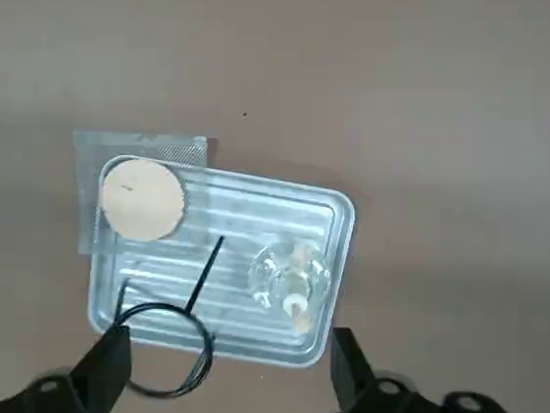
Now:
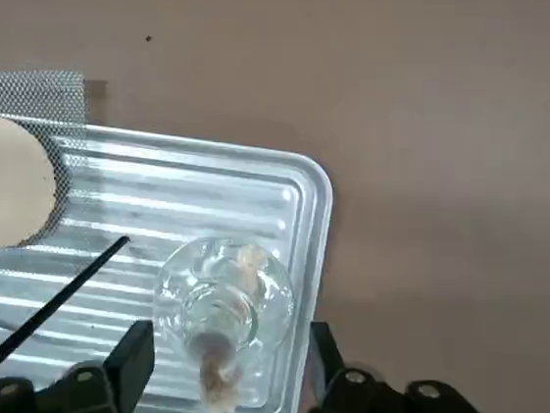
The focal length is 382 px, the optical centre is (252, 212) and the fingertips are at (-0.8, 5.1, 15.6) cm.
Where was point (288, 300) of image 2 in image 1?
[330, 277]
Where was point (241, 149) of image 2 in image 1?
[296, 186]
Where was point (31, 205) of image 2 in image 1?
[168, 215]
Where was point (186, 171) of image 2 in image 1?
[262, 197]
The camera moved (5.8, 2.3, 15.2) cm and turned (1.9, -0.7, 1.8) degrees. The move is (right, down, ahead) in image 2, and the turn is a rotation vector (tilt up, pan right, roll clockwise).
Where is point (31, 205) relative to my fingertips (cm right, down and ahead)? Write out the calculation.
In image 1: (168, 215)
Lens distortion: small
Without the rotation = (168, 215) rotated by (-1.9, 0.7, -1.8) degrees = (173, 230)
Parallax in x = 173 - 31 = 142 px
Pixels from centre = 173 - 252 = -79 px
Depth = (focal length × move right - pixels from centre × move ahead) / parallax = (382 × 5.8 - (-79) × 15.2) / 142 = (2215.6 - (-1200.8)) / 142 = 3416.4 / 142 = 24.1 cm
Right of the camera ≈ -14.1 cm
Down from the camera ≈ -0.4 cm
From the fingertips = (right, down, depth) - fingertips = (-14.1, -0.4, 24.1) - (-0.8, 5.1, 15.6) = (-13.3, -5.5, 8.5) cm
Would the fingertips close on that exact spot? no
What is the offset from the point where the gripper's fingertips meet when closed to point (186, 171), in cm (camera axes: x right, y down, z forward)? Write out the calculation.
In image 1: (262, 197)
Lens distortion: small
Without the rotation = (262, 197) rotated by (-1.9, 0.7, -1.8) degrees = (266, 209)
Parallax in x = 266 - 186 = 80 px
Pixels from centre = 266 - 252 = 14 px
Depth = (focal length × move right - pixels from centre × move ahead) / parallax = (382 × 5.8 - 14 × 15.2) / 80 = (2215.6 - 212.8) / 80 = 2002.8 / 80 = 25.0 cm
Right of the camera = (x - centre x) × depth / focal length = (186 - 252) × 25.0 / 382 = -4.3 cm
Down from the camera = (y - centre y) × depth / focal length = (171 - 212) × 25.0 / 382 = -2.7 cm
From the fingertips = (right, down, depth) - fingertips = (-4.3, -2.7, 25.0) - (-0.8, 5.1, 15.6) = (-3.5, -7.8, 9.4) cm
Would the fingertips close on that exact spot? no
